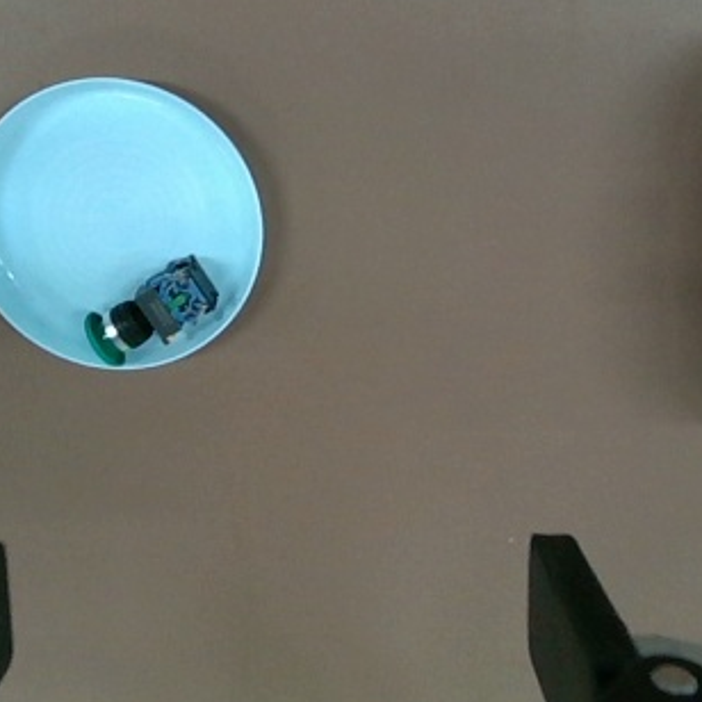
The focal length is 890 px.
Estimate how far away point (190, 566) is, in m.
0.616
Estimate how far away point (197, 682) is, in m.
0.640
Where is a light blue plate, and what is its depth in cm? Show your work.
Location: (103, 178)
Edge pixels: (11, 324), (213, 122)
Size in the image = sqrt((213 - 11)**2 + (324 - 122)**2) = 286 px
True size ~ 18.3 cm
Depth = focal length * true size / size in the image = 890 * 18.3 / 286 = 56.9 cm
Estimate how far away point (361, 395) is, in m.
0.580
